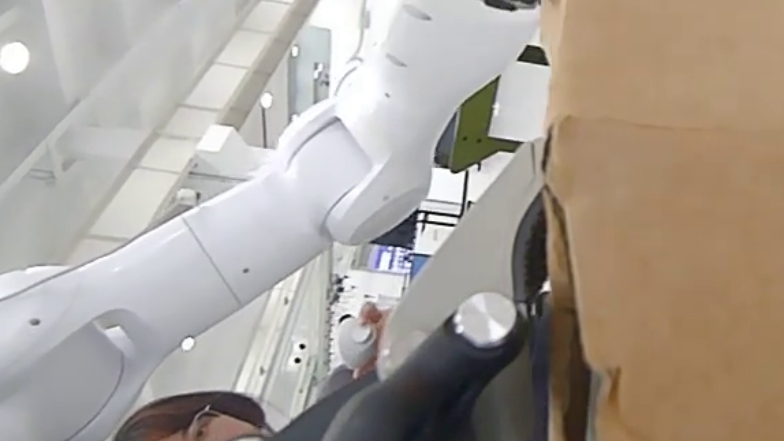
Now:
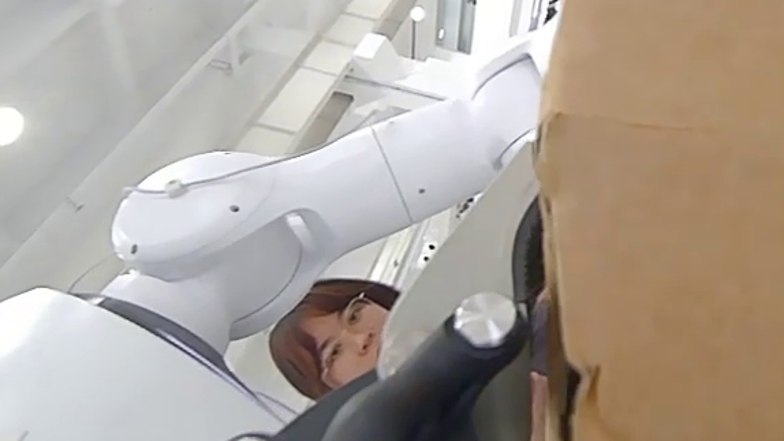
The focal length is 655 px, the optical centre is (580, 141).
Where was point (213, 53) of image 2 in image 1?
[31, 163]
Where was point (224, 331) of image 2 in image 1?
out of view
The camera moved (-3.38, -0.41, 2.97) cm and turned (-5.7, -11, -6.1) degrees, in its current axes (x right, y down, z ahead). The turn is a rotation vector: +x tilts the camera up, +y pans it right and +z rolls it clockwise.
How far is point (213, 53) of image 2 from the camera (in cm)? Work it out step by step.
In image 1: (31, 163)
Lens distortion: too large to triangulate
Estimated depth ≈ 524.5 cm
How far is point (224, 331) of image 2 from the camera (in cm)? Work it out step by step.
In image 1: out of view, so can't triangulate
Estimated depth ≈ 47.5 cm
